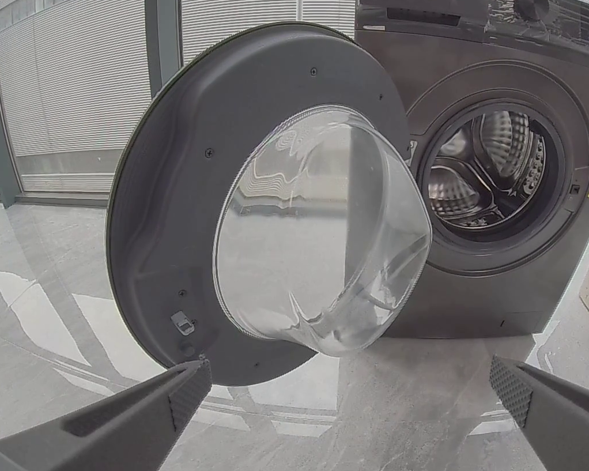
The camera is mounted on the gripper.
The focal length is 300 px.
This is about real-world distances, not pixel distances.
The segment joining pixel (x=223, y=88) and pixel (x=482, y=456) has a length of 75cm.
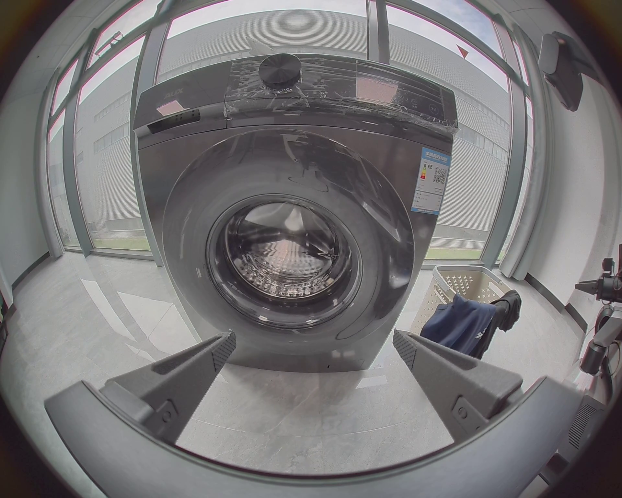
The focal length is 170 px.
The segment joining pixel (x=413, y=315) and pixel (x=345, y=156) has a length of 91cm.
